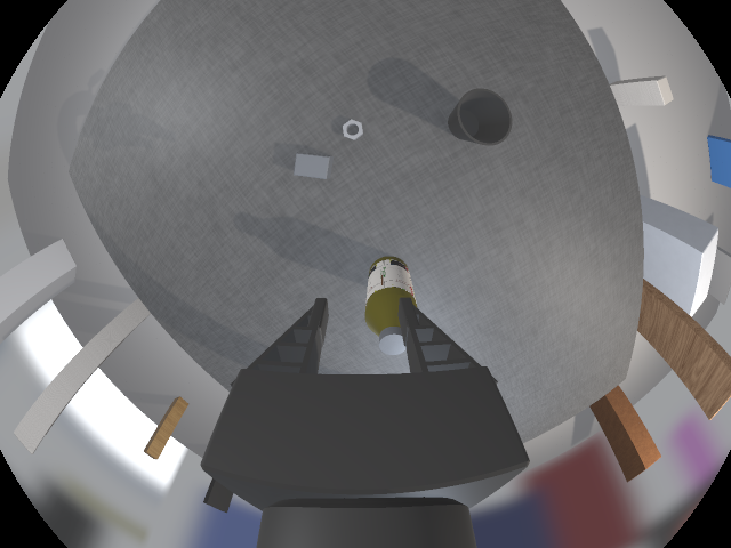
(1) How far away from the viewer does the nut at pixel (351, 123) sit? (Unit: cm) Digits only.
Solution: 29.3
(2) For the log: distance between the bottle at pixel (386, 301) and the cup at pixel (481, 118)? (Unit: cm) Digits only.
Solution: 27.9
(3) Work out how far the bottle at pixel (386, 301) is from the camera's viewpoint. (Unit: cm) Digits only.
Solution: 28.1
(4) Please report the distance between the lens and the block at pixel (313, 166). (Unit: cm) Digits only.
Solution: 30.4
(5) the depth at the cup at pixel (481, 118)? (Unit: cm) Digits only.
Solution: 27.4
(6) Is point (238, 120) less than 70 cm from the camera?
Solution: yes
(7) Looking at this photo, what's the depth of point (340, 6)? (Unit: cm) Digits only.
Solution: 21.6
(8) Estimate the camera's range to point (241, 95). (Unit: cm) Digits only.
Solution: 28.3
